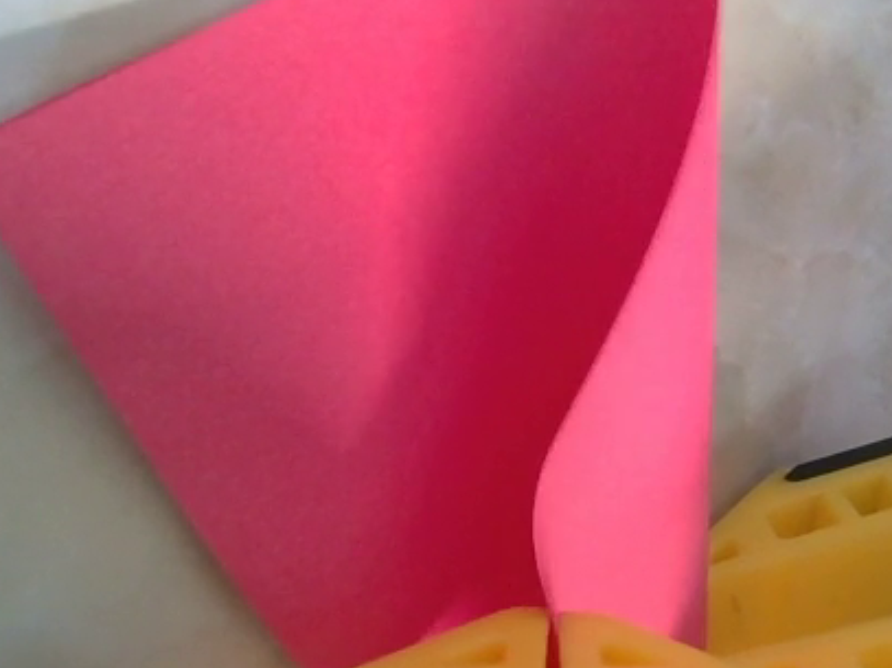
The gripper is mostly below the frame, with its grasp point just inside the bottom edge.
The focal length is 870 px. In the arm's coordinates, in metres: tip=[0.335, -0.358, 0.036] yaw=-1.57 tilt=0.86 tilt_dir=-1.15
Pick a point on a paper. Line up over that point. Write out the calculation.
Paper: at (371, 246)
Where the gripper would land: (469, 609)
Error right in the image ≈ -0.012 m
Error up in the image ≈ 0.044 m
Image right, in the arm's axes = (cos(yaw), sin(yaw)) = (cos(-1.57), sin(-1.57)) = (0.001, -1.000)
Image up, in the arm's axes = (-sin(yaw), cos(yaw)) = (1.000, 0.001)
Move = error right * image right + error up * image up = -0.012 * (0.001, -1.000) + 0.044 * (1.000, 0.001) = (0.044, 0.012) m
Target = tip + move = (0.335, -0.358) + (0.044, 0.012) = (0.379, -0.346) m
Length of the move = sqrt(0.044^2 + 0.012^2) = 0.046 m
Lined up to begin with (within 0.02 m)? 0.046 >= 0.02, so no
